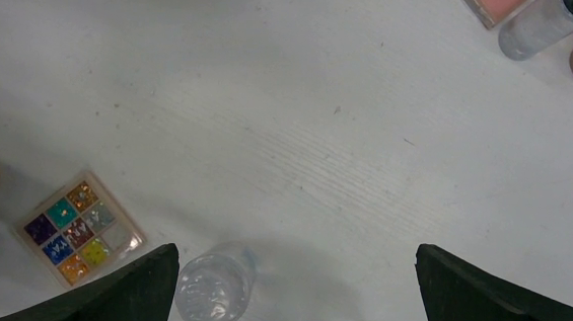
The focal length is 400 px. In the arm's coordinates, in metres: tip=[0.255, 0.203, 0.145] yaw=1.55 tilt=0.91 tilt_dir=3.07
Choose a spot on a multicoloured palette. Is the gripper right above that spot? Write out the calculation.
Multicoloured palette: at (79, 231)
Spot straight below the gripper: (285, 237)
Offset right in the image ≈ -0.152 m
Offset up in the image ≈ 0.008 m
Image right, in the arm's axes = (cos(yaw), sin(yaw)) = (cos(1.55), sin(1.55)) = (0.021, 1.000)
Image up, in the arm's axes = (-sin(yaw), cos(yaw)) = (-1.000, 0.021)
Move = offset right · image right + offset up · image up = -0.152 · (0.021, 1.000) + 0.008 · (-1.000, 0.021) = (-0.011, -0.152) m
Target = tip + move = (0.255, 0.203) + (-0.011, -0.152) = (0.244, 0.051) m
Length of the move = √((-0.011)² + (-0.152)²) = 0.152 m
Lined up (within 0.02 m)? 0.152 ≥ 0.02, so no
